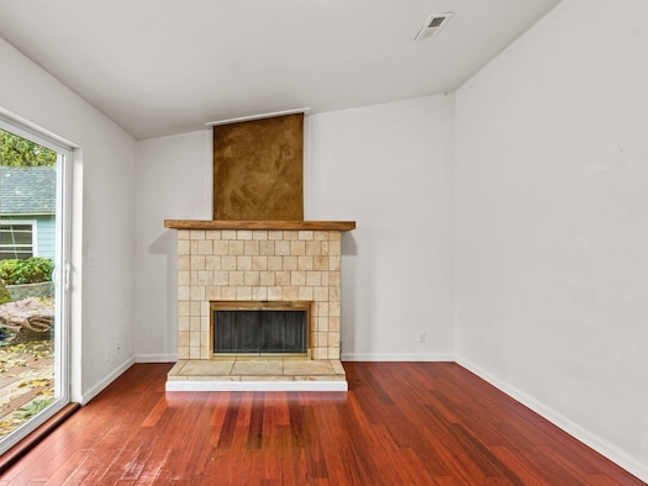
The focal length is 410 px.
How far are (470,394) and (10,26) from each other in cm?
413

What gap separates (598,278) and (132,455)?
3081 mm

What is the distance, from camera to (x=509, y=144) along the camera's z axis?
12.1ft

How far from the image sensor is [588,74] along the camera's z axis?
281 cm

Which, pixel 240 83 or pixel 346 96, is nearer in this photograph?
pixel 240 83

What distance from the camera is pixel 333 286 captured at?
4.27 metres

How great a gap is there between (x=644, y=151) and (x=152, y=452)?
335 centimetres

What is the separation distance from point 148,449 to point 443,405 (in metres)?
2.23

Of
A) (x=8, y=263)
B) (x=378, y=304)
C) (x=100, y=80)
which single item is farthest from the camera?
(x=378, y=304)

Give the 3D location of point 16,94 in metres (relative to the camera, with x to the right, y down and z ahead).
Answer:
(-1.82, -0.88, 2.36)

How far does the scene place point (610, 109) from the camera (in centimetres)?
264

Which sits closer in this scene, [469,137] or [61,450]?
[61,450]

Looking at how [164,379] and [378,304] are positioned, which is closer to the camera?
[164,379]

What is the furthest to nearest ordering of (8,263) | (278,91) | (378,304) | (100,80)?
(378,304) > (278,91) > (100,80) > (8,263)

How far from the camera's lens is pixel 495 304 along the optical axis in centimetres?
389

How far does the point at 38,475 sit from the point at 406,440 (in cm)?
217

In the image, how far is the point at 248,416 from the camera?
308 centimetres

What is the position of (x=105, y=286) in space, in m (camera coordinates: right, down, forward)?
(-1.98, 0.40, 3.65)

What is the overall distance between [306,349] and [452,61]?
121 inches

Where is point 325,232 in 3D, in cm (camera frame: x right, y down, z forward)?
(1, -11, 426)

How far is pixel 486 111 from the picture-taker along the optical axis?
13.2 feet

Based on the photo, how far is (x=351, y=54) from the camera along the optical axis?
3.28 m

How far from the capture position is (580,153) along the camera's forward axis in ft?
9.41
